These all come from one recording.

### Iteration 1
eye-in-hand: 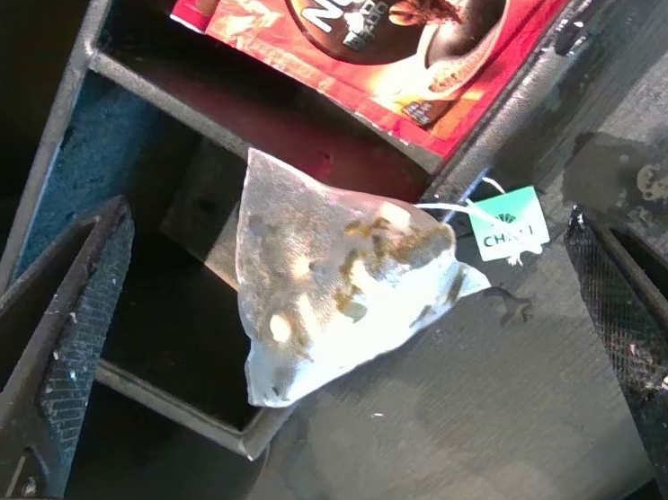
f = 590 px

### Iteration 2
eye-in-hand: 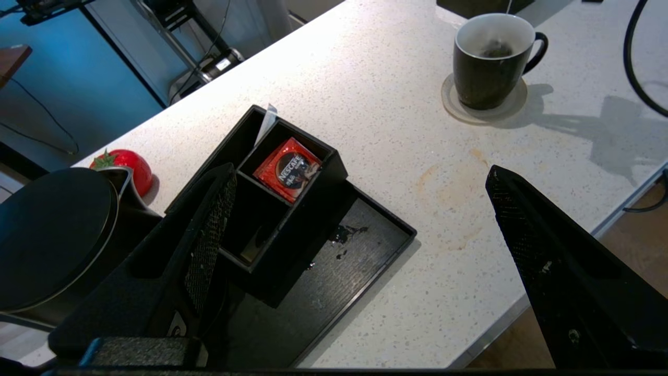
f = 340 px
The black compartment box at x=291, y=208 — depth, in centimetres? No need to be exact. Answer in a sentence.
It's roughly 36 cm from the lens.

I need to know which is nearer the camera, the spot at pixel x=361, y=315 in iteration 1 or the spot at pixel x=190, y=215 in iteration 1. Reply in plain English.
The spot at pixel x=361, y=315 in iteration 1, by the look of it.

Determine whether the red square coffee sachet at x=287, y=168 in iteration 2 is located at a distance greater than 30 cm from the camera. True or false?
true

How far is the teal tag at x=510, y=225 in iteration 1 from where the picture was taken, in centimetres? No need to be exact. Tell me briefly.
18 cm or so.

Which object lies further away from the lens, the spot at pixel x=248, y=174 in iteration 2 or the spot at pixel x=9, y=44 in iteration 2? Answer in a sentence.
The more distant is the spot at pixel x=9, y=44 in iteration 2.

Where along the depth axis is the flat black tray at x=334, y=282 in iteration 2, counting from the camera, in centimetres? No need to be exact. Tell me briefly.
39 cm.

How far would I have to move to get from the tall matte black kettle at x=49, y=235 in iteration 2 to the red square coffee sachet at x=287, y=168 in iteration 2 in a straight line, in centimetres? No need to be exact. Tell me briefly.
Best guess: 23 cm.

